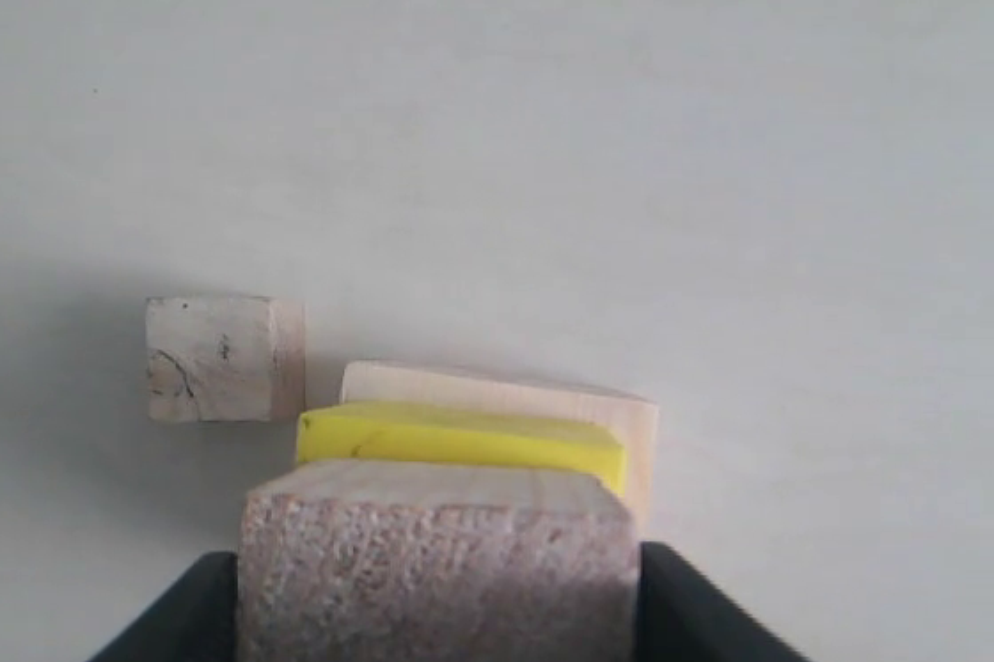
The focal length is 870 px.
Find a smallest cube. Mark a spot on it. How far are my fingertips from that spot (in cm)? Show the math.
Where the fingertips would meet: at (433, 614), depth ~ 12.0 cm
Smallest cube: at (226, 352), depth ~ 27.4 cm
Forward = object depth - fingertip depth = 27.4 - 12.0 = 15.4 cm
Right of the fingertips ~ -6.3 cm
Down from the fingertips ~ -3.9 cm
Straight-line distance = sqrt(forward**2 + right**2 + down**2) = sqrt(15.4**2 + (-6.3)**2 + (-3.9)**2) = 17.1 cm
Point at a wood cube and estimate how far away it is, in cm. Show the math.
Position in the image: (448, 630)
Opposite edges: (238, 643), (630, 651)
Span in pixels = sqrt((630 - 238)**2 + (651 - 643)**2) = 392 px
Actual span ~ 4.6 cm
Distance = focal length * actual span / span in pixels = 870 * 4.6 / 392 = 10.2 cm
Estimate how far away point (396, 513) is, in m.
0.103
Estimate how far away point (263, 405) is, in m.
0.271
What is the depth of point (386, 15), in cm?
30.7
